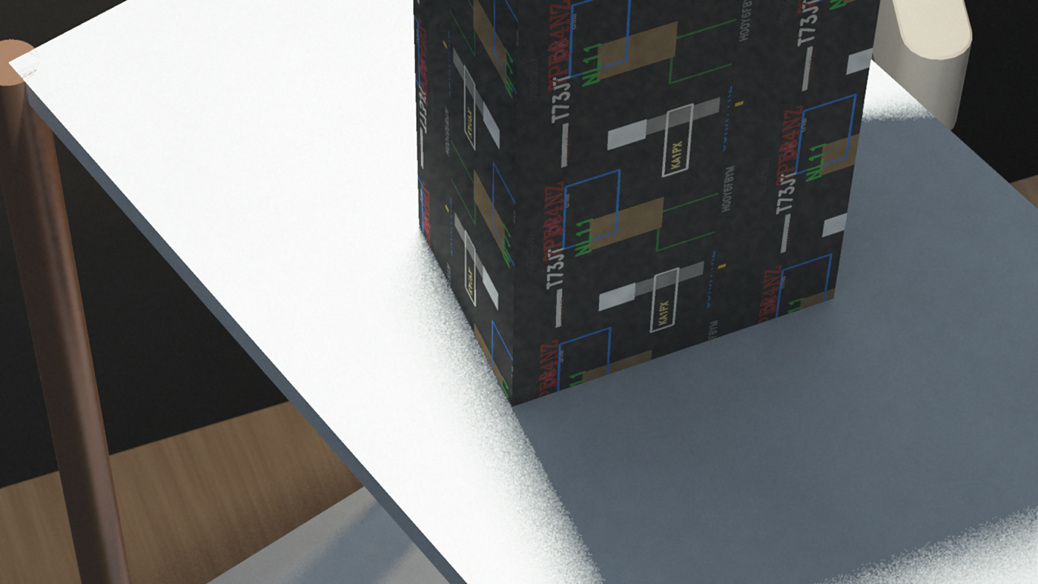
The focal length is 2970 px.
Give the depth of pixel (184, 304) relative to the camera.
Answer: Roughly 4.9 feet
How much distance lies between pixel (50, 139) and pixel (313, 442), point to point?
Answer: Roughly 2.1 feet
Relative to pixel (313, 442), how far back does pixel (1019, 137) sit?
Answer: Roughly 0.7 feet
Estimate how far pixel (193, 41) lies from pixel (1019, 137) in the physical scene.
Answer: Roughly 3.1 feet
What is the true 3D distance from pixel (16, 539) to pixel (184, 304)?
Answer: Roughly 0.5 feet
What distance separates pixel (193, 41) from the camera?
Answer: Roughly 2.6 feet
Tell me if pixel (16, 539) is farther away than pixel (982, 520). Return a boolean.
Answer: True
